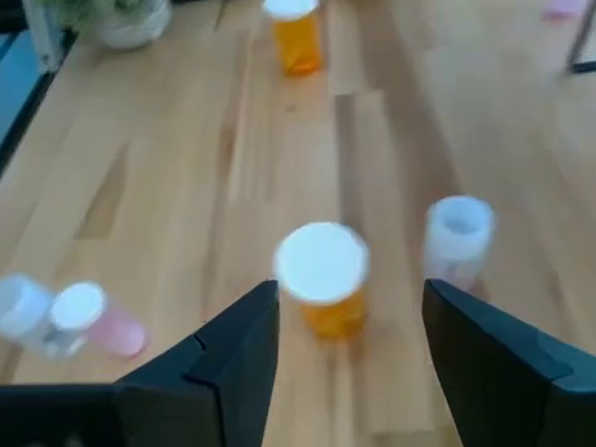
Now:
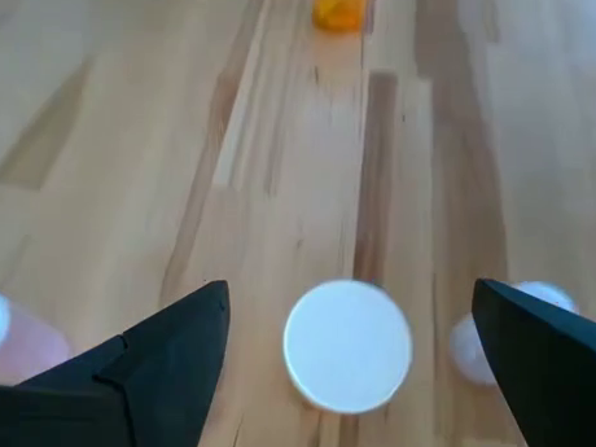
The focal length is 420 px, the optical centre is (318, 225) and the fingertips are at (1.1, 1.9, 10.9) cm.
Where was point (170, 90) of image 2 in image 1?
[186, 146]
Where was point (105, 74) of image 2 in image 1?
[139, 148]
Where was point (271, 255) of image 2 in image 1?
[279, 241]
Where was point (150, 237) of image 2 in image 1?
[190, 250]
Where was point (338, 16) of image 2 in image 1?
[301, 64]
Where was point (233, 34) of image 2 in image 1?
[226, 97]
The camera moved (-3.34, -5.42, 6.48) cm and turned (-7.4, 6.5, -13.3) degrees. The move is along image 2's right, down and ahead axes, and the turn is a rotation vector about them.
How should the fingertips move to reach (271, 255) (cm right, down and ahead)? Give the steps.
In image 1: (279, 241)
Lens distortion: small
Corrected for the turn = (279, 241) rotated by (7.4, -6.5, 13.3) degrees = (234, 172)
Shift in y = 172 - 255 = -83 px
Pixels from centre = 172 - 225 = -53 px
Depth = (focal length · move down - pixels from centre · move ahead) / shift = (420 · (-5.42) - (-53) · 6.48) / (-83) = (-2276.4 - (-343.44)) / (-83) = -1932.96 / (-83) = 23.3 cm
Right of the camera = (x - centre x) · depth / focal length = (271 - 318) · 23.3 / 420 = -2.6 cm
Down from the camera = (y - centre y) · depth / focal length = (255 - 225) · 23.3 / 420 = 1.7 cm
Offset = (right, down, depth) - fingertips = (-2.6, 1.7, 23.3) - (1.1, 1.9, 10.9) = (-3.7, -0.2, 12.4) cm
Would the fingertips close on that exact spot? no
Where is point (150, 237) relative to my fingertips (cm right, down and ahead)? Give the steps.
In image 1: (190, 250)
Lens distortion: small
Corrected for the turn = (190, 250) rotated by (7.4, -6.5, 13.3) degrees = (139, 159)
Shift in y = 159 - 237 = -78 px
Pixels from centre = 159 - 225 = -66 px
Depth = (focal length · move down - pixels from centre · move ahead) / shift = (420 · (-5.42) - (-66) · 6.48) / (-78) = (-2276.4 - (-427.68)) / (-78) = -1848.72 / (-78) = 23.7 cm
Right of the camera = (x - centre x) · depth / focal length = (150 - 318) · 23.7 / 420 = -9.5 cm
Down from the camera = (y - centre y) · depth / focal length = (237 - 225) · 23.7 / 420 = 0.7 cm
Offset = (right, down, depth) - fingertips = (-9.5, 0.7, 23.7) - (1.1, 1.9, 10.9) = (-10.6, -1.2, 12.8) cm
Would the fingertips close on that exact spot? no
